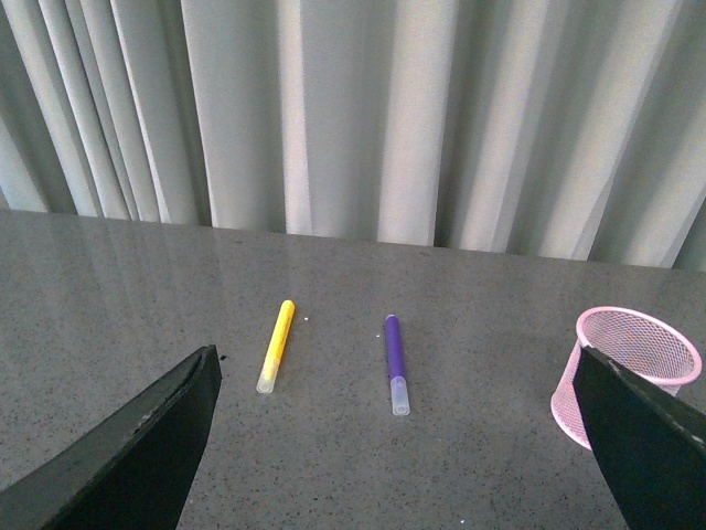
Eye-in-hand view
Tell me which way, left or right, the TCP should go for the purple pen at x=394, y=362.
right

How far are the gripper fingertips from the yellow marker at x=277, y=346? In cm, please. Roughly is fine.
37

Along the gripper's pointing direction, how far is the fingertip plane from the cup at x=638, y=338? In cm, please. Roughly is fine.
22

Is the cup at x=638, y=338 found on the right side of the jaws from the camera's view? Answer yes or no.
Yes

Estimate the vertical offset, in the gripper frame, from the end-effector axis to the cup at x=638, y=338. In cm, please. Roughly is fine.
down 17

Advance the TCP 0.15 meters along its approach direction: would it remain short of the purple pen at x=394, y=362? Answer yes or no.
Yes

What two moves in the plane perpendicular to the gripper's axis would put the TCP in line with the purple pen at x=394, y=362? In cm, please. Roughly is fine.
right 3, down 24

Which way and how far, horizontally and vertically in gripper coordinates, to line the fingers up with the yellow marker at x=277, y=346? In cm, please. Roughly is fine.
left 9, down 23

